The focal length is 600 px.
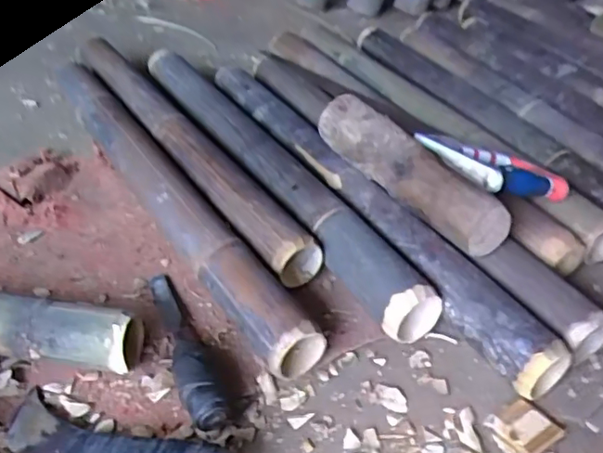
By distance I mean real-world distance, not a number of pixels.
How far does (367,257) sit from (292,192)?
0.420ft

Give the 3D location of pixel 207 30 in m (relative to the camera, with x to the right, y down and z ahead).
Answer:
(-0.208, -0.433, 1.318)

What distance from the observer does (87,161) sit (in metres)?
0.829

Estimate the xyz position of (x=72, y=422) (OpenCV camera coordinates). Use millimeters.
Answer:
(-191, 164, 498)

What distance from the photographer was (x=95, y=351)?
0.511m

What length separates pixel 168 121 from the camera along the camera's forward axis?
0.802m

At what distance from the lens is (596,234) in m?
0.631

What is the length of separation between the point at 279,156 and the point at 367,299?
0.241 m

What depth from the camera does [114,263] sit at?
65.4cm

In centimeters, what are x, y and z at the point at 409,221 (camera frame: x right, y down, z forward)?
(11.4, -0.5, 63.0)

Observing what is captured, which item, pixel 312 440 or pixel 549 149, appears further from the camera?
pixel 549 149

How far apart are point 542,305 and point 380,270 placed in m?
0.151

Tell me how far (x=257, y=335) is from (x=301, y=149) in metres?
0.312

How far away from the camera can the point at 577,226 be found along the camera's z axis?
63.7 centimetres

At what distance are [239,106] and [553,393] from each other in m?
0.567

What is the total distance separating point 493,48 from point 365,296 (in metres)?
0.602

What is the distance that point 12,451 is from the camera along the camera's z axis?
1.563ft

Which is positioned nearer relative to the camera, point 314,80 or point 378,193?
point 378,193

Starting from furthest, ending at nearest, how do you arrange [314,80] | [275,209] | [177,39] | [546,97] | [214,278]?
[177,39] → [314,80] → [546,97] → [275,209] → [214,278]

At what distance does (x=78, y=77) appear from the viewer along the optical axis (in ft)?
3.065

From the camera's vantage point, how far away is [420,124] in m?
0.798

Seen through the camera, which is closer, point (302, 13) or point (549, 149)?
point (549, 149)

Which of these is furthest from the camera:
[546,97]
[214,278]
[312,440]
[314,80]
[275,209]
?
[314,80]
